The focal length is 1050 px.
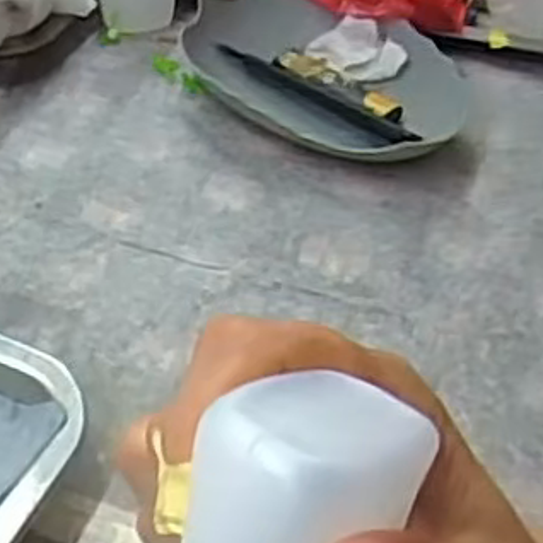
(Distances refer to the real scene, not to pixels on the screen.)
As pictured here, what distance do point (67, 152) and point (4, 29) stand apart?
0.089 m

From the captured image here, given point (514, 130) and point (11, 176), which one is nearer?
point (11, 176)

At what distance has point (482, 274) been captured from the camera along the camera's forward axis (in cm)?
48.7

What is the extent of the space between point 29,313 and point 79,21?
0.715 ft

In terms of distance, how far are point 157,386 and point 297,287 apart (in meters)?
0.083

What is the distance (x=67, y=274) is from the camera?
0.467 meters

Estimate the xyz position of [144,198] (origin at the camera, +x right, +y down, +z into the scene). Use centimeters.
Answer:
(-6.2, -3.5, 50.8)

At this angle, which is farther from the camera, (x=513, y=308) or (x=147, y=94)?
(x=147, y=94)

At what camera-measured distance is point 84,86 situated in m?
0.576

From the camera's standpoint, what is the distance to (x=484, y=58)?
59.8 centimetres

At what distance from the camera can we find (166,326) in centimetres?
45.0

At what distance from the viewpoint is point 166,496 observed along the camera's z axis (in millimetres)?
186

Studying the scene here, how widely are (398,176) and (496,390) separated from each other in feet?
0.441

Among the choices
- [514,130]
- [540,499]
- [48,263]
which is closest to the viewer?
[540,499]

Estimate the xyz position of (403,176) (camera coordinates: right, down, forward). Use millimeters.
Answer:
(65, -48, 531)

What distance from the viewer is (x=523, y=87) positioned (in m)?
0.592

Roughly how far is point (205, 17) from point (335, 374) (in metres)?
0.439

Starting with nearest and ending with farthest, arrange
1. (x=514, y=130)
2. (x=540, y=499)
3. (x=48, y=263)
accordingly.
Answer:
(x=540, y=499), (x=48, y=263), (x=514, y=130)

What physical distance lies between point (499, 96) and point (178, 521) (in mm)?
446

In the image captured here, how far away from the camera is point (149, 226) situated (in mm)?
493

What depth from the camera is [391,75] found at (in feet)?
1.911

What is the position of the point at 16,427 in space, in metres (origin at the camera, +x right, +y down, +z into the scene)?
(-0.097, 0.059, 0.393)
